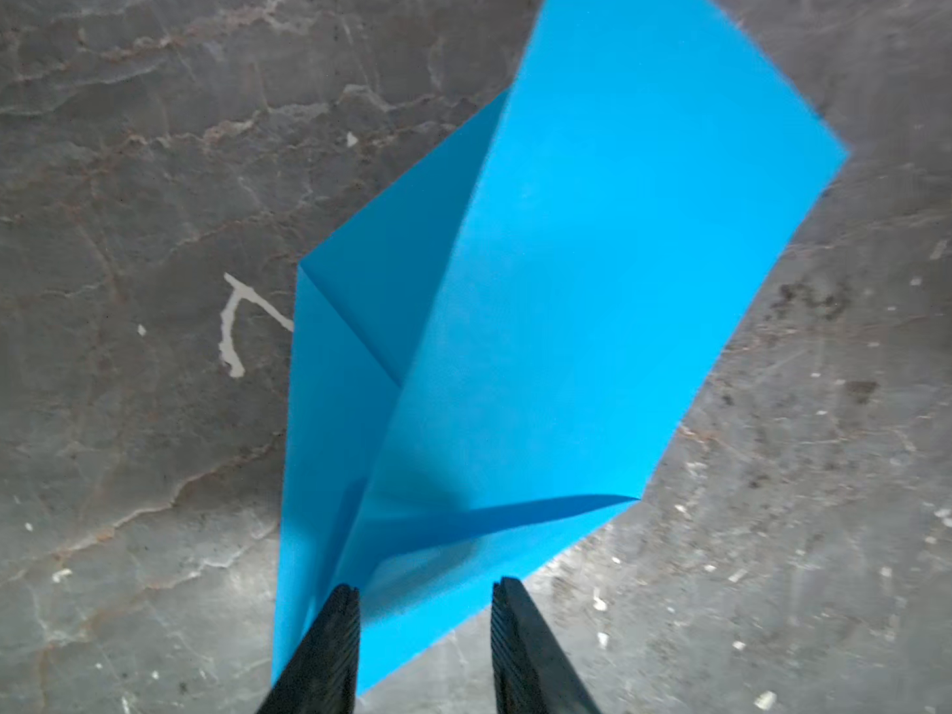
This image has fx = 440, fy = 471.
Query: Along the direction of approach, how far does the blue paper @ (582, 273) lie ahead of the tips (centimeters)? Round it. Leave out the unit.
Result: 2
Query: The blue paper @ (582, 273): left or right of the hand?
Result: right
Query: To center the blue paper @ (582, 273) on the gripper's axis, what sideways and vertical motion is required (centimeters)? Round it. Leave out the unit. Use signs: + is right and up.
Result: [3, 6]
